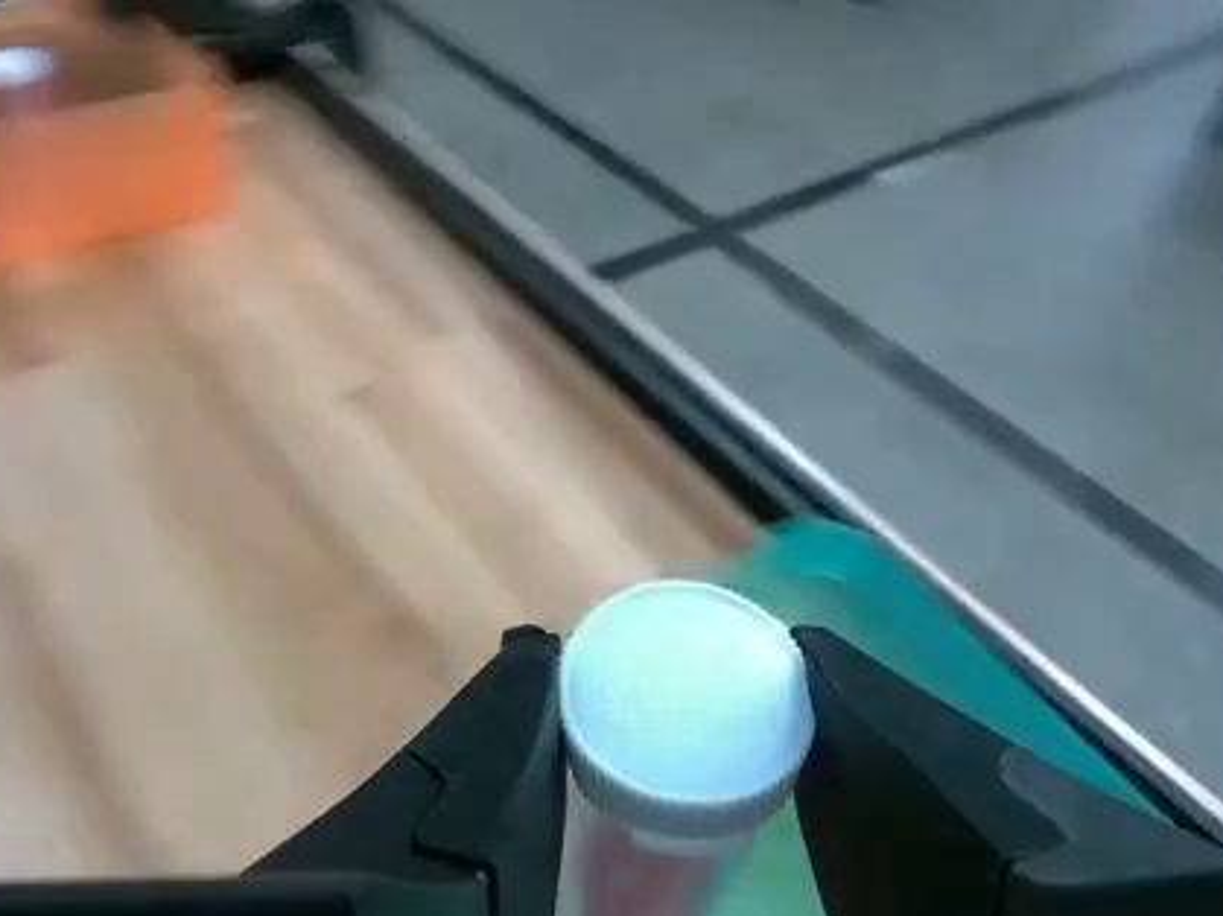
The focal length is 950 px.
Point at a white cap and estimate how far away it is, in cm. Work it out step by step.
Location: (687, 716)
Edges: (672, 583), (700, 838)
Size in the image = √((700 - 672)² + (838 - 583)²) = 257 px
Actual size ≈ 2.5 cm
Depth = focal length × actual size / size in the image = 950 × 2.5 / 257 = 9.2 cm
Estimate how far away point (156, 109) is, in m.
0.424
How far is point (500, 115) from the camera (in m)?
2.276
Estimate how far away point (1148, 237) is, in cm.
209.2
